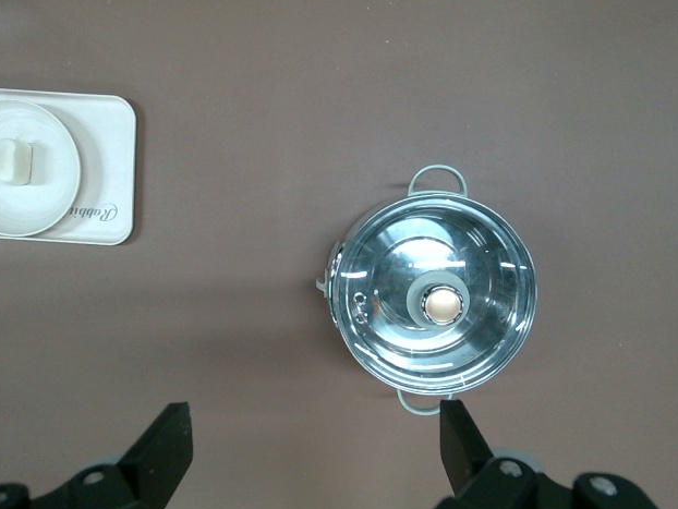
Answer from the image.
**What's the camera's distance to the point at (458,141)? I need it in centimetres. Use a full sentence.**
The z-distance from the camera to the point at (458,141) is 60.9 cm.

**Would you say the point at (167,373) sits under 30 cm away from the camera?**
nope

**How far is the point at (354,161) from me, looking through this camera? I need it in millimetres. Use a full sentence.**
The distance between the lens and the point at (354,161) is 617 mm.

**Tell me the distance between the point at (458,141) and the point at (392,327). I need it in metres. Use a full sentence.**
The point at (458,141) and the point at (392,327) sit about 0.284 m from each other.

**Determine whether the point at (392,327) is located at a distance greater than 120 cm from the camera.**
nope

